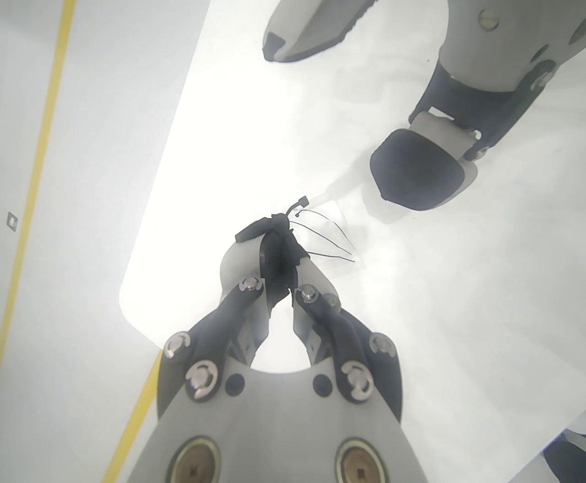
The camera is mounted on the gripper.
Let me know whether the spot at [341, 364] is farther from the camera than 100 mm. Yes or no?
no
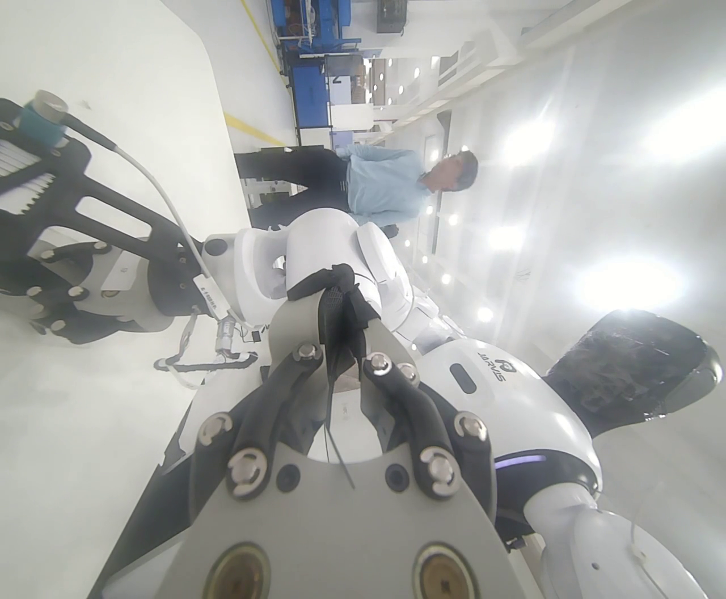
Let me know whether the spot at [308, 139] is farther from the camera than 3000 mm. Yes or no?
yes
